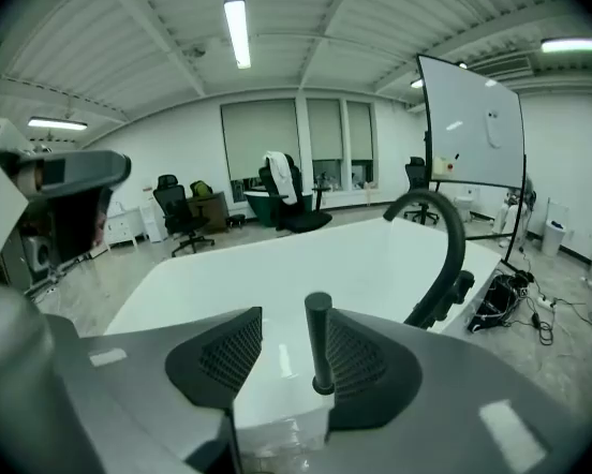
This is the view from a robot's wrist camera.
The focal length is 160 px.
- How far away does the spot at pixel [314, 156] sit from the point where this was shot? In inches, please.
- 123.1 in
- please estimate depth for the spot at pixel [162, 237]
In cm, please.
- 273.4 cm
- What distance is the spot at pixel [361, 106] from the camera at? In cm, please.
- 281.9 cm
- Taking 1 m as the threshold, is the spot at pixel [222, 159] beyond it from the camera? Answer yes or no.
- Yes
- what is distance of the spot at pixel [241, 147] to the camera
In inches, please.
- 111.1 in
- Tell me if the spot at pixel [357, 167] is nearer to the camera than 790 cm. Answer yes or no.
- Yes
